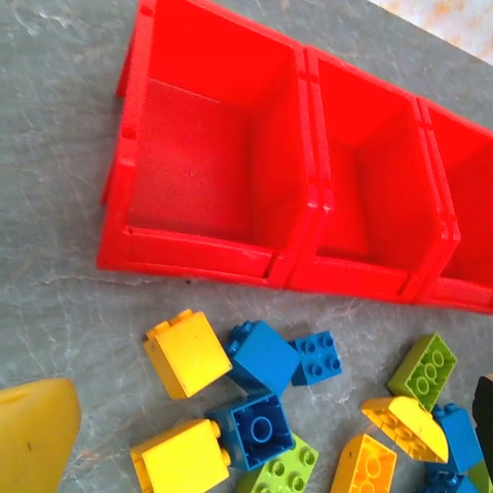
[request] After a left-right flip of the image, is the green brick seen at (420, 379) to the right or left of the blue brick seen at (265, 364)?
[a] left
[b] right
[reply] a
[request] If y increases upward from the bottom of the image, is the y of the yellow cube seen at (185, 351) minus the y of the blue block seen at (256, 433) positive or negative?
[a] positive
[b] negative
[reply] a
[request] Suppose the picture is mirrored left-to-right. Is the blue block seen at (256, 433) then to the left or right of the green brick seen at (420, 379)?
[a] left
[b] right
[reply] b
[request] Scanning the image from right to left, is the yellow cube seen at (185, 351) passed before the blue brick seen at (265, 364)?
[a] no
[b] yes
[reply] a
